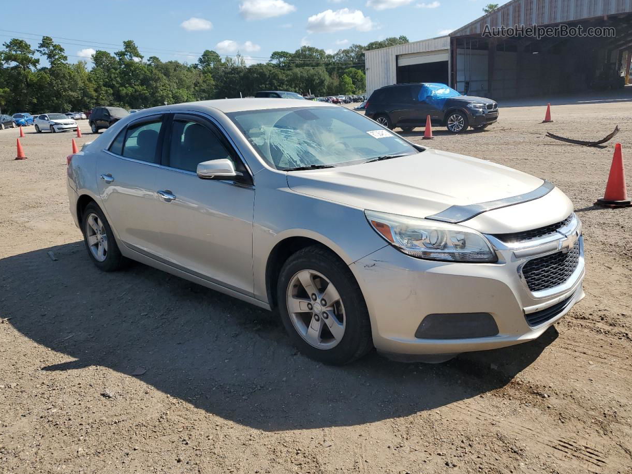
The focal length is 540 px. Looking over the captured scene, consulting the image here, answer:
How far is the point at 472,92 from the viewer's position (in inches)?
1807

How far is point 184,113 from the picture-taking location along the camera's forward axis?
15.0 ft

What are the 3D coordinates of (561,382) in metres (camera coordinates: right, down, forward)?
(1.45, 0.86, 3.18)

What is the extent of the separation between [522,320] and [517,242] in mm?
439

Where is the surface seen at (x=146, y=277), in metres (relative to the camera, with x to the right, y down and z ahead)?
(-1.72, 0.41, 5.47)

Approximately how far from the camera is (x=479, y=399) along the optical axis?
121 inches

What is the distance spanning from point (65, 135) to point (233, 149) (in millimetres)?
36493

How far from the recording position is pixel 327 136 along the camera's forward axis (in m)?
4.34

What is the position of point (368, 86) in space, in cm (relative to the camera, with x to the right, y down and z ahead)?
(496, -1425, 5121)

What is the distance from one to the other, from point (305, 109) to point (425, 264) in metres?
2.14

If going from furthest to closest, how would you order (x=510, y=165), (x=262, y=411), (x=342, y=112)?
(x=510, y=165), (x=342, y=112), (x=262, y=411)

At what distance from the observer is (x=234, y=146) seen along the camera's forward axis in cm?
398

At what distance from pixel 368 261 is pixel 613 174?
17.6ft

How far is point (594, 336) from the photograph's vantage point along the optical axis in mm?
3712

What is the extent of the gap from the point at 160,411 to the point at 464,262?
76.5 inches

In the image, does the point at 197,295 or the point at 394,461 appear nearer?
the point at 394,461

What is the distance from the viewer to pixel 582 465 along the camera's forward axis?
8.20 feet

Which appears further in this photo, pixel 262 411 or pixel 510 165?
pixel 510 165

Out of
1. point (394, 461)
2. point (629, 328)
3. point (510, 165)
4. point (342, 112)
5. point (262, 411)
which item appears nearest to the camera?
point (394, 461)

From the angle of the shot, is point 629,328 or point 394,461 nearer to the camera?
point 394,461

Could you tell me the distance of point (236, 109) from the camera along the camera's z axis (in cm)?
436

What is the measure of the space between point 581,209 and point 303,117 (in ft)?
14.6

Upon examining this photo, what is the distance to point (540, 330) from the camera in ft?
10.3
